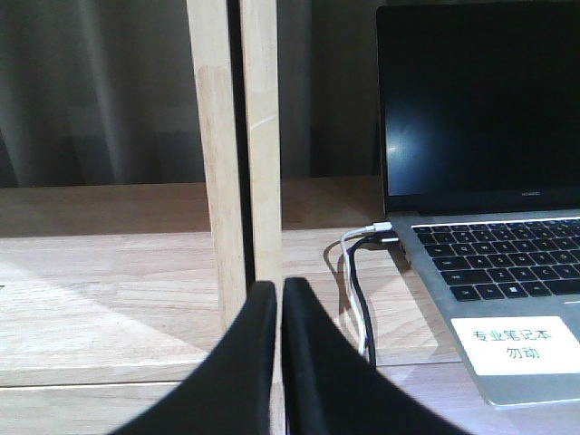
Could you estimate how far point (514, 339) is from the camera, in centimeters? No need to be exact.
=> 31 centimeters from the camera.
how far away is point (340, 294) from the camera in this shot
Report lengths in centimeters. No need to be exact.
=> Maybe 38 centimeters.
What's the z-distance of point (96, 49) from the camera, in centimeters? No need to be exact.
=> That's 58 centimeters.
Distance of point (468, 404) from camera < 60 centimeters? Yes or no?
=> Yes.
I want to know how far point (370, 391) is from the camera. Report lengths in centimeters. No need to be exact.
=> I'd say 7 centimeters.
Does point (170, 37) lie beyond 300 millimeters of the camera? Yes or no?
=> Yes.
